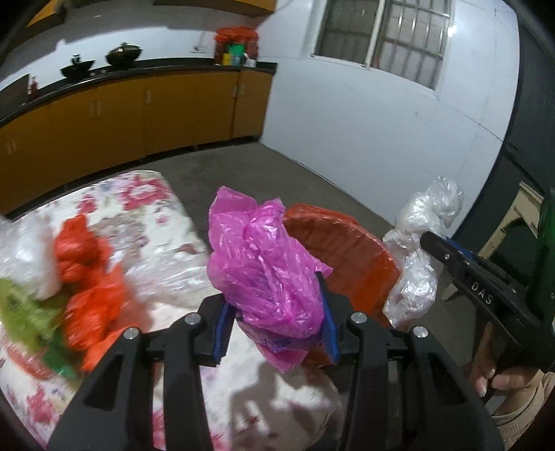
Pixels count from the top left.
Prompt: I'd like the distance from the camera to pixel 423,145. Reply in plain English.
Response: Judging by eye, pixel 423,145 is 1.02 m from the camera.

Prompt: How far away from the viewer does pixel 270,165 sit? Reply in plain English.
Response: The scene depth at pixel 270,165 is 1.72 m.

Prompt: For this photo, is pixel 366,170 or pixel 150,299 closer to the camera? Reply in plain English.
Response: In this photo, of pixel 366,170 and pixel 150,299, the one closer to the camera is pixel 150,299.

